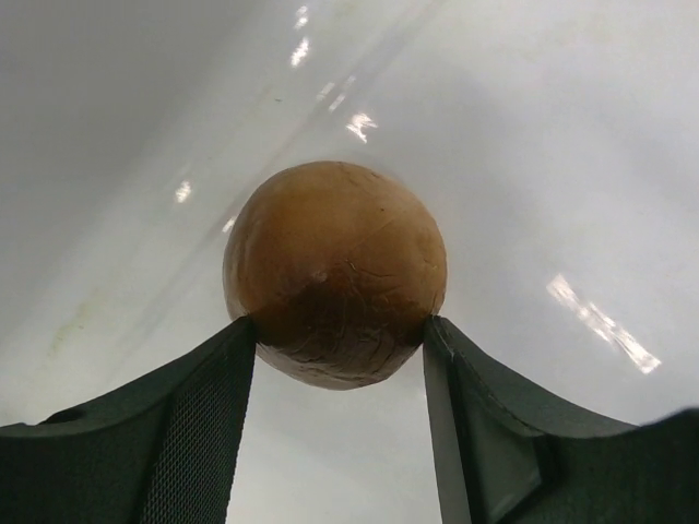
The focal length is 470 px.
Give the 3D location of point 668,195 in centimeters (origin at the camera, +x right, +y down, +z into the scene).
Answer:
(10.3, -2.1, 14.9)

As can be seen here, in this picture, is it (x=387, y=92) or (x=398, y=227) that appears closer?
(x=398, y=227)

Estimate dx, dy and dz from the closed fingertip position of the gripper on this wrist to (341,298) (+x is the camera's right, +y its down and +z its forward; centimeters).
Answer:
(0.1, -1.0, -1.7)

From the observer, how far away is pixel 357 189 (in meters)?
0.14

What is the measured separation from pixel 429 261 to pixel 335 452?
0.10 meters

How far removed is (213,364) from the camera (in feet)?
0.34

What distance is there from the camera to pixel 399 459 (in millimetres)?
185

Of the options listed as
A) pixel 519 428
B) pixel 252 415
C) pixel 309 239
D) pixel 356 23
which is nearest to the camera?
pixel 519 428

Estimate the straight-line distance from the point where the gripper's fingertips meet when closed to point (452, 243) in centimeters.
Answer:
4.9

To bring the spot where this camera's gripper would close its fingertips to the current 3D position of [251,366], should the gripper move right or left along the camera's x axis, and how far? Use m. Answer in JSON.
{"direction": "left", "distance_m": 0.024}

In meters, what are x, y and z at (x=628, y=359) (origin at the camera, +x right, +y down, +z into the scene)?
(0.099, 0.035, 0.163)

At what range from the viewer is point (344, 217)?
133 millimetres

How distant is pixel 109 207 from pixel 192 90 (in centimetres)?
5.5

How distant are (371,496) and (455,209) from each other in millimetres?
121

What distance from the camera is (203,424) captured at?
89 millimetres

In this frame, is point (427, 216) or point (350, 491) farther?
point (350, 491)

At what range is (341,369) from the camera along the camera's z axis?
140 mm

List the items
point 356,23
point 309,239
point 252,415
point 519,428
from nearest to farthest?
point 519,428, point 309,239, point 356,23, point 252,415

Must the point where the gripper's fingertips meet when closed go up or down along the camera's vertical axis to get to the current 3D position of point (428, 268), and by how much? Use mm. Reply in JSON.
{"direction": "up", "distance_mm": 19}

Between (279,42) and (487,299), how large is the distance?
11.2 centimetres

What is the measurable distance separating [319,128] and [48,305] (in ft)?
0.43

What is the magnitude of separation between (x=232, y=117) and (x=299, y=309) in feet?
0.24

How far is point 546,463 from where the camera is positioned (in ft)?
0.15

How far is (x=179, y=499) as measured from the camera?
77mm

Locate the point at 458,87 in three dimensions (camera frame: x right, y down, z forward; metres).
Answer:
(0.035, -0.056, 0.152)

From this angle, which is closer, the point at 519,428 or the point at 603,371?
the point at 519,428

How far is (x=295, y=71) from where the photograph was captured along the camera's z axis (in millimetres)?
158
